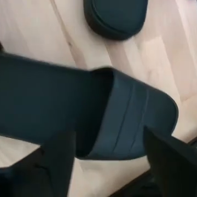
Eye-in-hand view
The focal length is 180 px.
What forward distance along the approach axis separates the fingertips from the ribbed strap seen at (122,123)? Tell me briefly.
Answer:
7.2 centimetres.
How far do I shift left or right to line up with the ribbed strap seen at (122,123)? Tell me briefly.
Answer:
From here, 2.0 centimetres right.
